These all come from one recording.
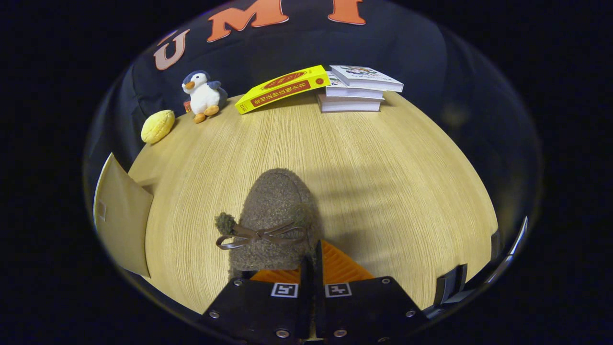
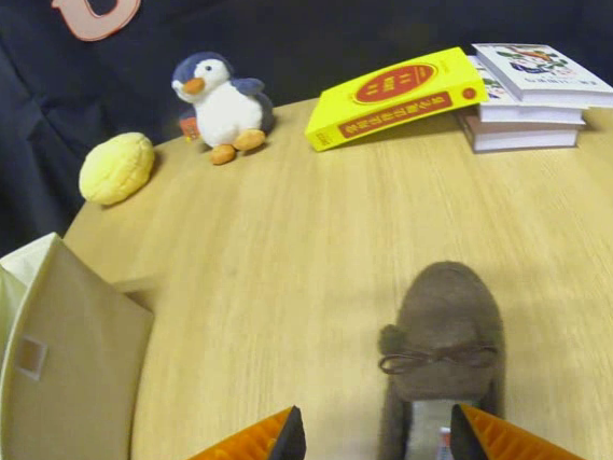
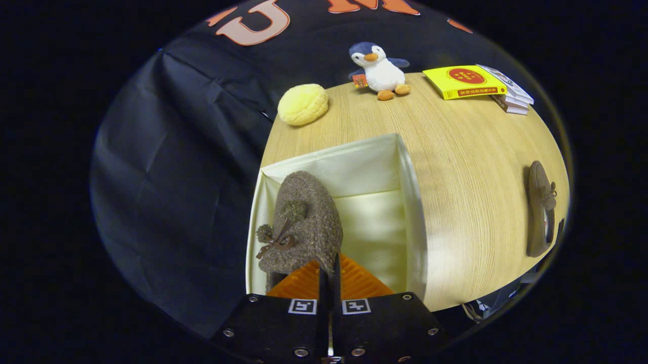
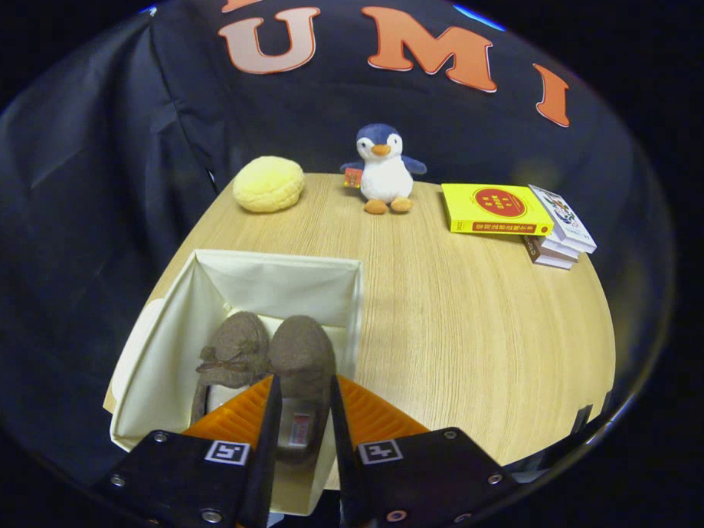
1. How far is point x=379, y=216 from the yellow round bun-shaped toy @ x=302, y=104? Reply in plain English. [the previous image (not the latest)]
Approximately 382 millimetres.
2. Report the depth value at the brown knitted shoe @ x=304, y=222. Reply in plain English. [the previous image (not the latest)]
About 148 millimetres.
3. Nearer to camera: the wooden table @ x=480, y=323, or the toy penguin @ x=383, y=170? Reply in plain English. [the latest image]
The wooden table is in front.
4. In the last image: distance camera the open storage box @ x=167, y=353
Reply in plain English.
Somewhere near 193 millimetres.
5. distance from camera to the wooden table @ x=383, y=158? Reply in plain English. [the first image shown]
Its depth is about 249 millimetres.
